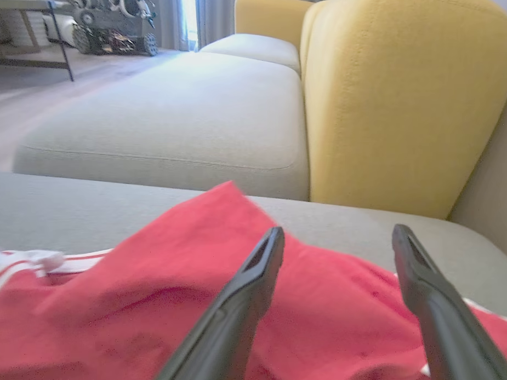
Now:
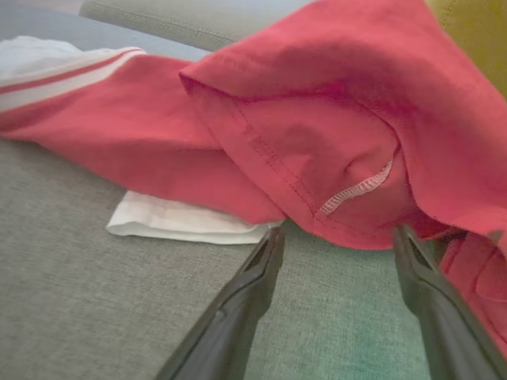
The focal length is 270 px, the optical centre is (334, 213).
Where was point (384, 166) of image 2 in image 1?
hidden
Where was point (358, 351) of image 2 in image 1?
out of view
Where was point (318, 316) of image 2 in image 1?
out of view
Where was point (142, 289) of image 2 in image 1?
out of view
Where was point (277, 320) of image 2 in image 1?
out of view
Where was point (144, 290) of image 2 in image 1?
out of view
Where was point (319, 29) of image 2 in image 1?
[131, 261]
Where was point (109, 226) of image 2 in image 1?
out of view
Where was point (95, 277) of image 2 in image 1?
out of view
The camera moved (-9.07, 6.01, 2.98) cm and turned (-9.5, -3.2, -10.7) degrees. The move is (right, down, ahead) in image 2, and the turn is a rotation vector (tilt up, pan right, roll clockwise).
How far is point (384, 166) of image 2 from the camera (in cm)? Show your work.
Match in image 1: hidden, so can't triangulate
Depth ≈ 13.4 cm
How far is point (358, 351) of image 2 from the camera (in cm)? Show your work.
Match in image 1: out of view, so can't triangulate
Depth ≈ 13.1 cm
